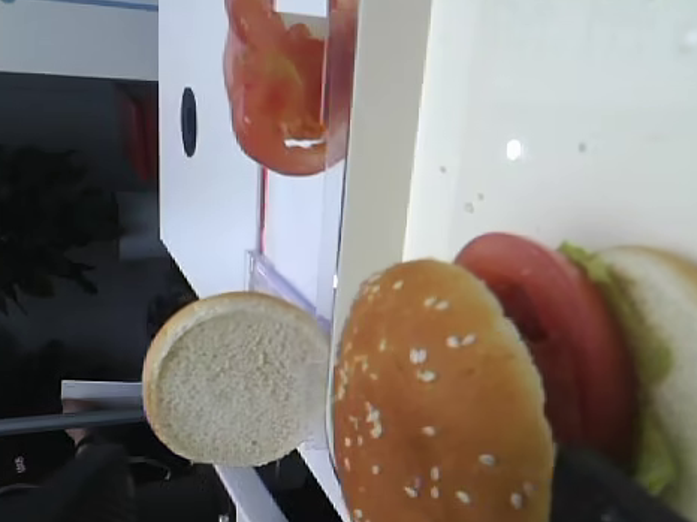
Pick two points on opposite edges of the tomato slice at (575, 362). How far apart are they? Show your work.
Real size ≈ 5.9 cm
Edges: (501, 231), (630, 459)
Size in pixels = √((630 − 501)² + (459 − 231)²) = 262 px
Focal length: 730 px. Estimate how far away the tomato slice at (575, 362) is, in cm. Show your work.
Depth = focal length × real size / size in pixels = 730 × 5.9 / 262 = 16.4 cm
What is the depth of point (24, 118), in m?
2.804
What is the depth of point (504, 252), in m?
0.174
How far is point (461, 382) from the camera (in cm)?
14.1
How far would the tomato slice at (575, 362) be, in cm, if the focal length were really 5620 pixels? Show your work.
Depth = focal length × real size / size in pixels = 5620 × 5.9 / 262 = 126.6 cm
